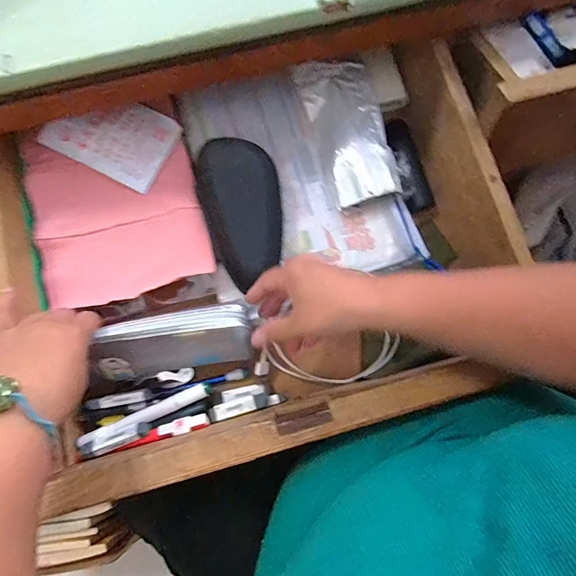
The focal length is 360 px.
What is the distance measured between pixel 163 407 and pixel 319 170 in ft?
1.08

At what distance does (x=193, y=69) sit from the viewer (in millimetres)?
443

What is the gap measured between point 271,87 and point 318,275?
0.29 metres

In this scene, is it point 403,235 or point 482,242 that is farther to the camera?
point 403,235

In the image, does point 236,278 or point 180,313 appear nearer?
point 180,313

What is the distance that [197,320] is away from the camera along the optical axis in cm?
36.9

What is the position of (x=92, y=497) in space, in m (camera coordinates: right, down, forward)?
(-0.165, 0.176, 0.306)

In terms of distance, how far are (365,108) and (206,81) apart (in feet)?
0.66

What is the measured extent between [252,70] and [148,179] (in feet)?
0.63

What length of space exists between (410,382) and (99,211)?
0.38 meters

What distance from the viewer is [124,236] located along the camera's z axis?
16.30 inches

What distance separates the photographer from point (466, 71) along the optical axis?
40.5 centimetres

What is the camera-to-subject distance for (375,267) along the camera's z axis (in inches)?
17.21

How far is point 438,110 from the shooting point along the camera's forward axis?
41.7cm

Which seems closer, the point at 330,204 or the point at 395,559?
the point at 395,559

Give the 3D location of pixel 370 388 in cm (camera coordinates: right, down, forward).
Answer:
(7.6, 9.2, 33.3)

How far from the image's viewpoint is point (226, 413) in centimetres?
38.8

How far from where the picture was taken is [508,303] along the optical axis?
0.831 ft

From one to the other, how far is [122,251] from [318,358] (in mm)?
255

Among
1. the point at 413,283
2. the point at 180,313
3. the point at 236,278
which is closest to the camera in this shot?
the point at 413,283

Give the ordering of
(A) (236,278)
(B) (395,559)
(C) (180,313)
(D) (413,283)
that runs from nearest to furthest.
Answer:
(B) (395,559) < (D) (413,283) < (C) (180,313) < (A) (236,278)

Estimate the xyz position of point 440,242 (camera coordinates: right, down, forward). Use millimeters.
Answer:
(191, -57, 455)

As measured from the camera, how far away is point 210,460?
1.028 feet
